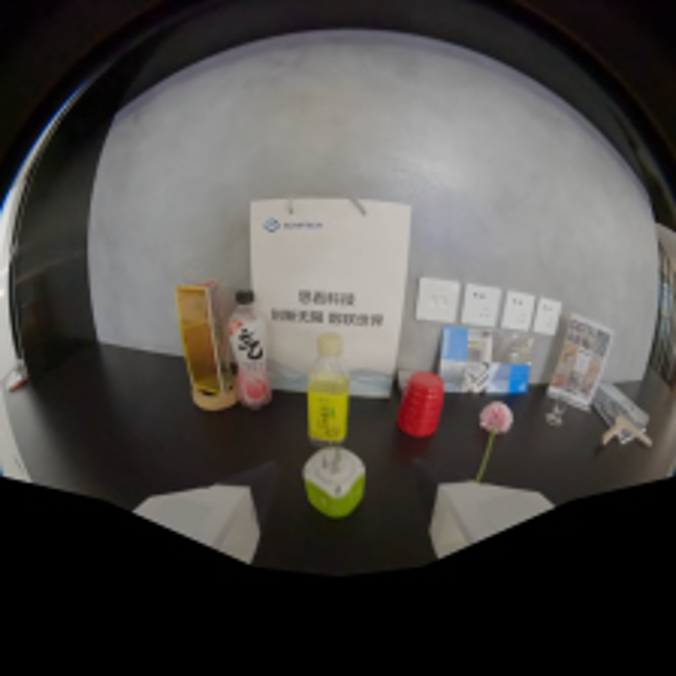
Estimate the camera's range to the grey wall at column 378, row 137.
about 40 cm
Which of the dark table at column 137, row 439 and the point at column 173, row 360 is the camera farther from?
the point at column 173, row 360
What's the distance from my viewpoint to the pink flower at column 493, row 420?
about 40 cm
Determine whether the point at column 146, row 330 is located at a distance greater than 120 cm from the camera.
no
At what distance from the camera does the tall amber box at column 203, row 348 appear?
about 42 cm
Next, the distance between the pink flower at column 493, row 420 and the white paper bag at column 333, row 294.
about 36 cm
